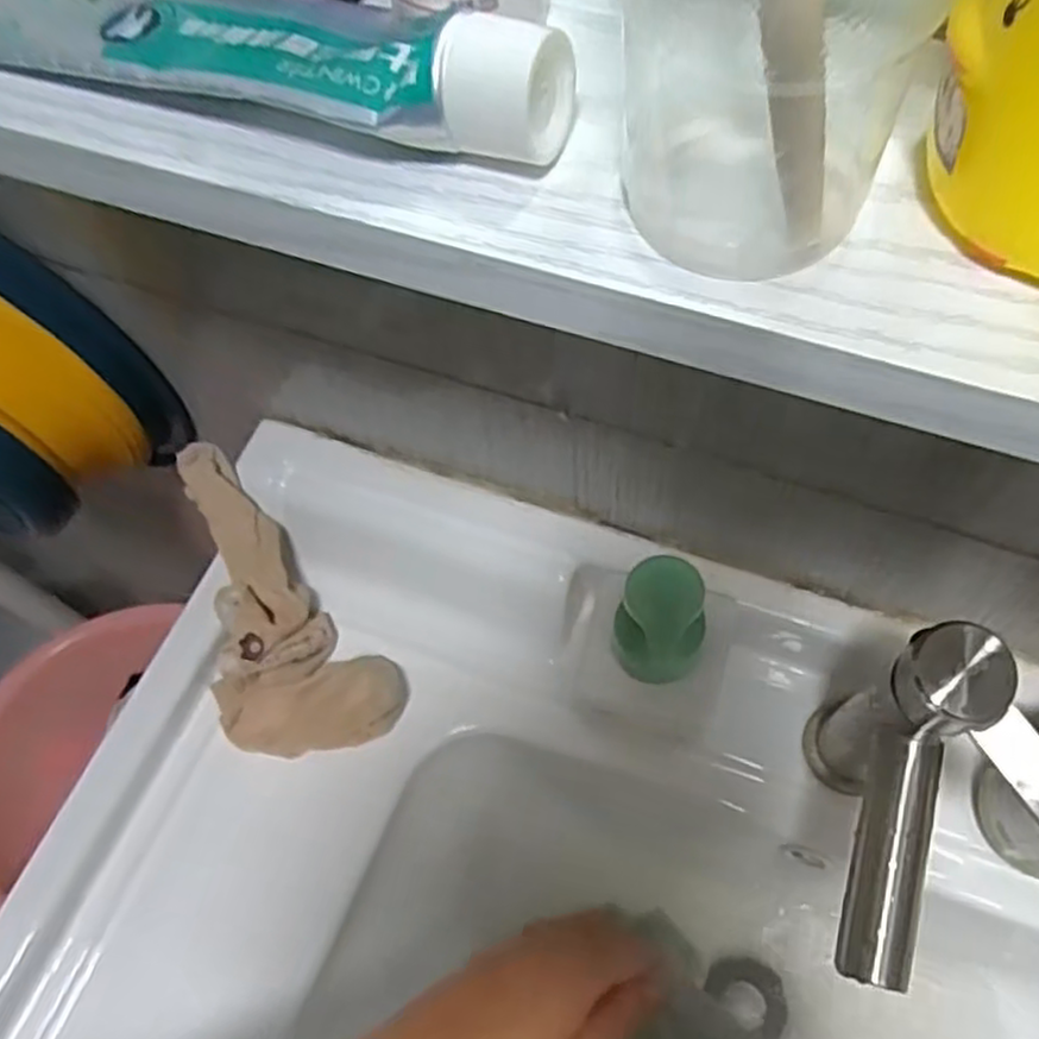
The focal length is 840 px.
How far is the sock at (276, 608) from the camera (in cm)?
49.9
